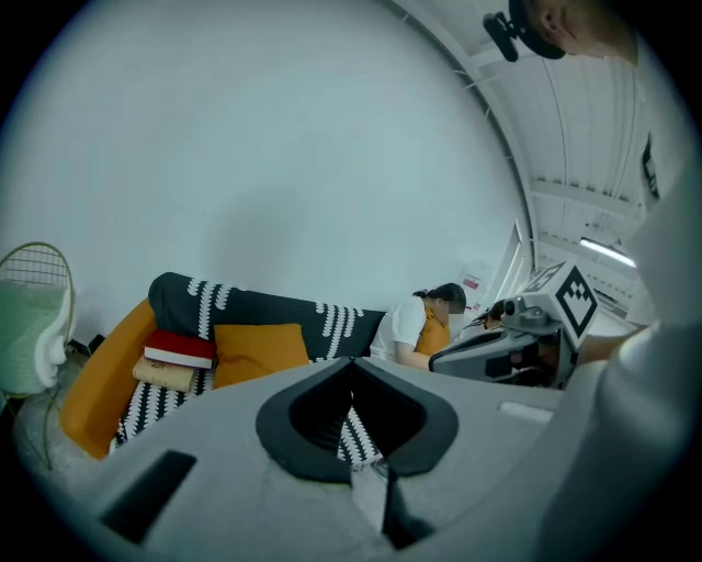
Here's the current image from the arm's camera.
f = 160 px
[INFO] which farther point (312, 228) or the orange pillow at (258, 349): point (312, 228)
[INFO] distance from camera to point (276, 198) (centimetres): 62.2
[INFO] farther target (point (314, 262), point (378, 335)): point (378, 335)
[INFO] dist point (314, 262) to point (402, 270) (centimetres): 57.6
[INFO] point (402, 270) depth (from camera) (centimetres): 105.3
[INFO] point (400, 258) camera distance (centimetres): 101.5
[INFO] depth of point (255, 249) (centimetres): 65.2
